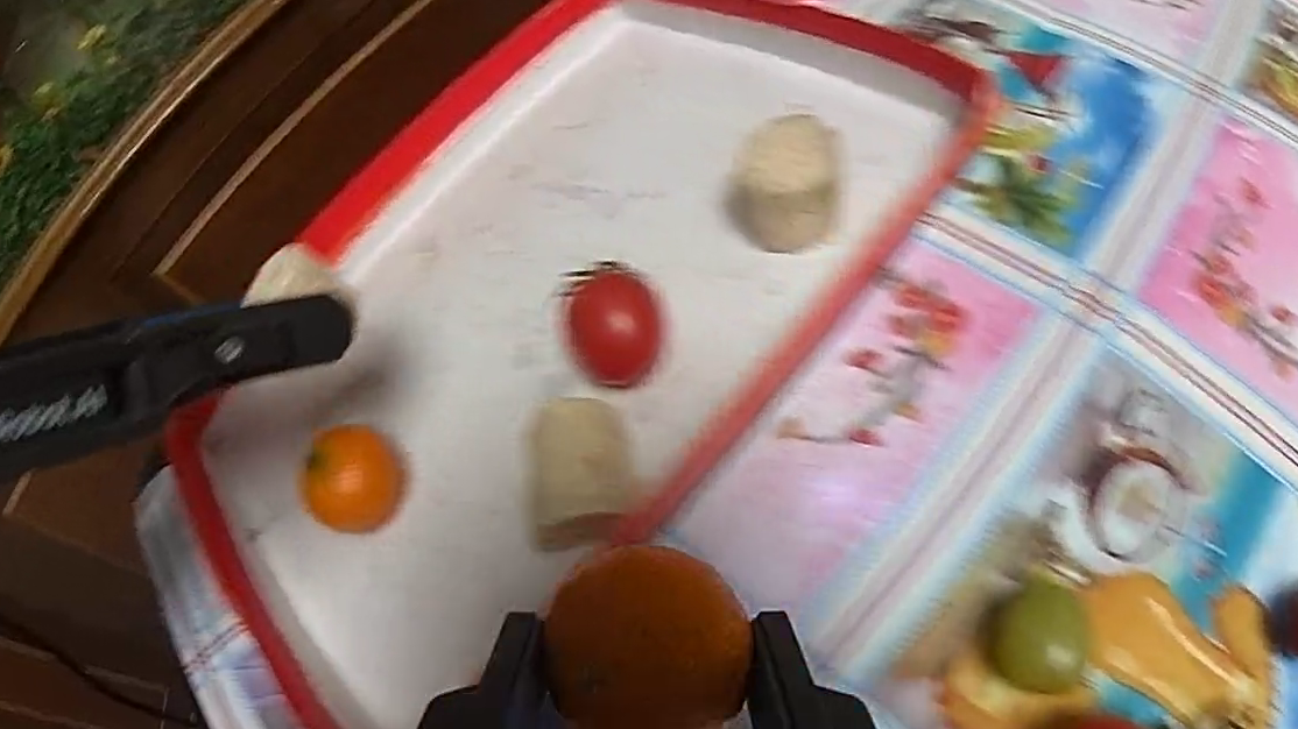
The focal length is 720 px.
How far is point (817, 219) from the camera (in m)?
0.205
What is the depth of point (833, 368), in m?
0.202
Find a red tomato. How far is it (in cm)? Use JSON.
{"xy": [613, 316], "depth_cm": 19.9}
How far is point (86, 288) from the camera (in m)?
0.673
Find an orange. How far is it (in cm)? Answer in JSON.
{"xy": [646, 631], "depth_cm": 10.9}
